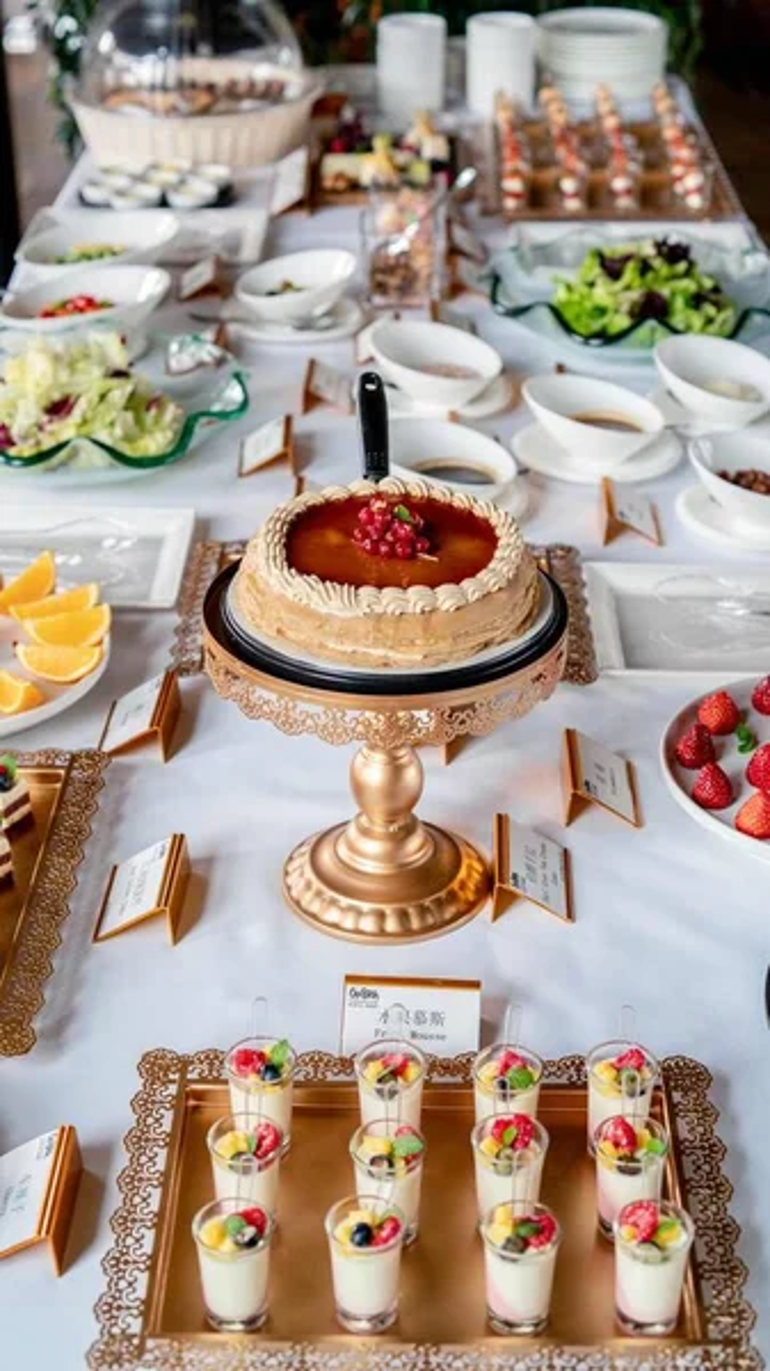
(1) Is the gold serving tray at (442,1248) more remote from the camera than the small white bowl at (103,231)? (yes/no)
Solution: no
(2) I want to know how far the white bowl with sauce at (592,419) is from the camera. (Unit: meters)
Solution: It's roughly 2.518 m from the lens.
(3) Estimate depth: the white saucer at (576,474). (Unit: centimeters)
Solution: It's roughly 244.8 cm from the lens.
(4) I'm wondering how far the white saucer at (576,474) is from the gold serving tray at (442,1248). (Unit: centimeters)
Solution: My estimate is 101.6 cm.
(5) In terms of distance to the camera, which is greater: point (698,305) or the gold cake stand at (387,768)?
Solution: It's point (698,305).
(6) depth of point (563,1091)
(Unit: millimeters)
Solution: About 1711 mm from the camera.
